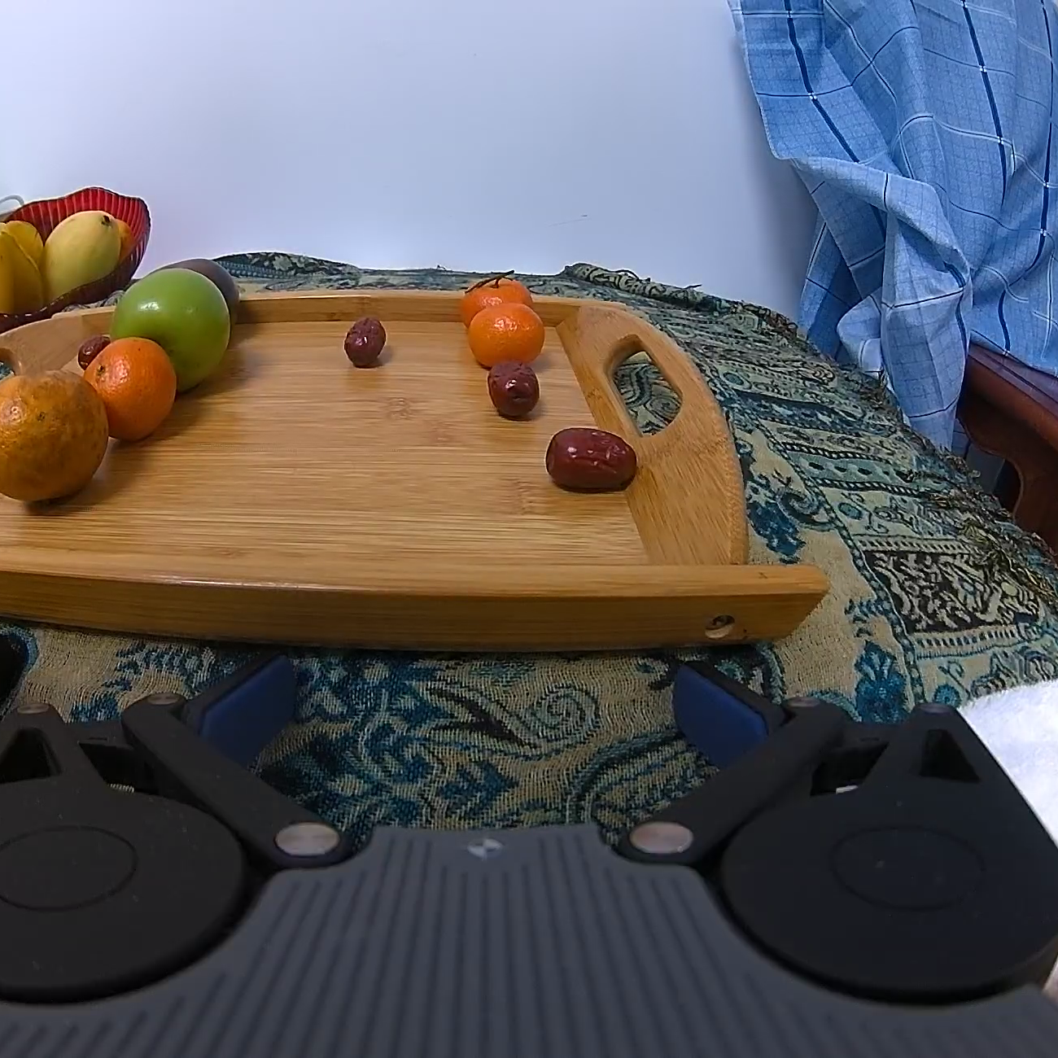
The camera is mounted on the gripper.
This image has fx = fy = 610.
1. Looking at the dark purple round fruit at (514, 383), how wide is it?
2.0 centimeters
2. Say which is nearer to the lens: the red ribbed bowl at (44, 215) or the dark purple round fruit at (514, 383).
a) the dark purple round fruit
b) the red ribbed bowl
a)
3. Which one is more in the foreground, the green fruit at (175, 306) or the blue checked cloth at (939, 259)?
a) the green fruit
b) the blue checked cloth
a)
